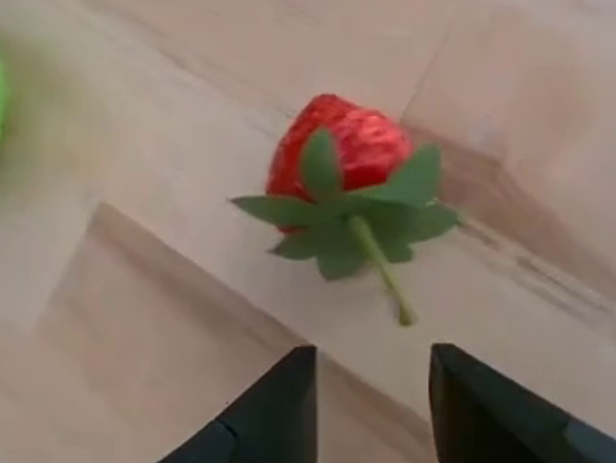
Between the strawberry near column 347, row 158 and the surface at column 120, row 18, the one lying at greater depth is the surface at column 120, row 18.
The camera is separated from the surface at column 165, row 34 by 14.7 cm.
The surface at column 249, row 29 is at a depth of 14.1 cm.
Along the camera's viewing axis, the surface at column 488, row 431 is 7.5 cm out.
